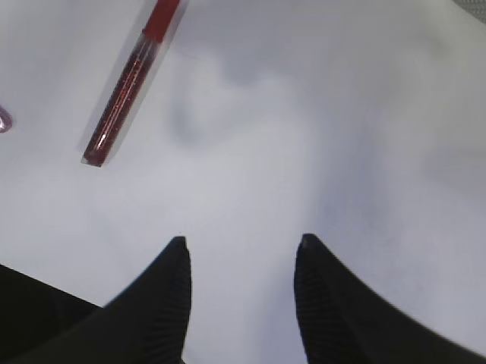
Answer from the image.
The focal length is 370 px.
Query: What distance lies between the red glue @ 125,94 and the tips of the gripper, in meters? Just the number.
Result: 0.167
